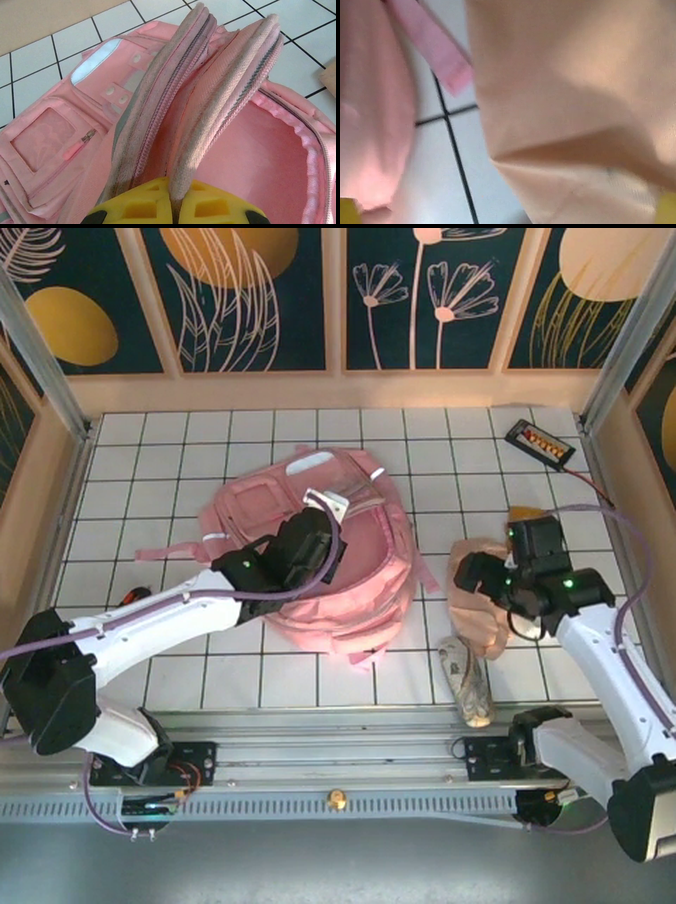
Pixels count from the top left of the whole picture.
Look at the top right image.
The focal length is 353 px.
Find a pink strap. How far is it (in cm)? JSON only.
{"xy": [422, 32], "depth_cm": 25.4}
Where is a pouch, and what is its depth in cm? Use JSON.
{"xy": [587, 45], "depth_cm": 18.5}
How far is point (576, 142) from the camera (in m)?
0.188
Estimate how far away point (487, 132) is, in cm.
19.8
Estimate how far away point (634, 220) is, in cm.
17.5
